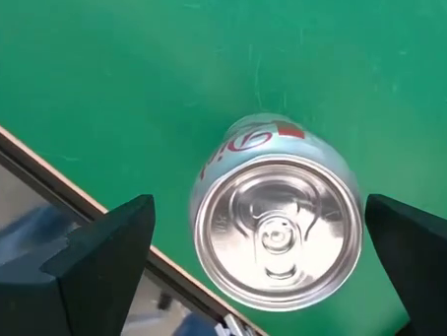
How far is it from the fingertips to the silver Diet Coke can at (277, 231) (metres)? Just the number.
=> 0.007
